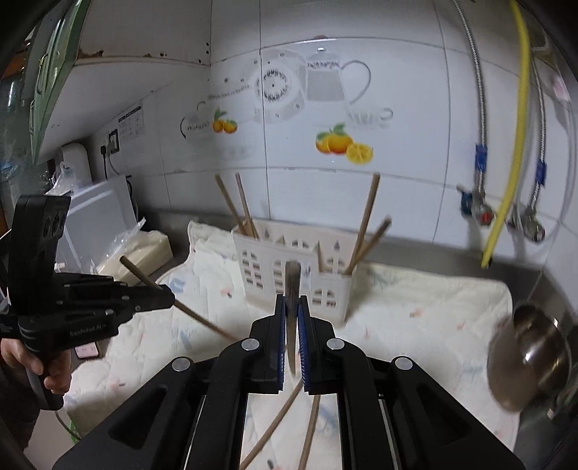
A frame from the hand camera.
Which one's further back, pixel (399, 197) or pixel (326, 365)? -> Pixel (399, 197) is further away.
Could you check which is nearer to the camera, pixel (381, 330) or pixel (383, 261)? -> Going with pixel (381, 330).
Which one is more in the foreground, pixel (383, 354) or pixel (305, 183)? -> That would be pixel (383, 354).
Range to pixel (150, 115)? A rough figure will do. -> Maybe 45 centimeters.
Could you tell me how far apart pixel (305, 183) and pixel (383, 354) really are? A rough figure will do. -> ~32 centimeters
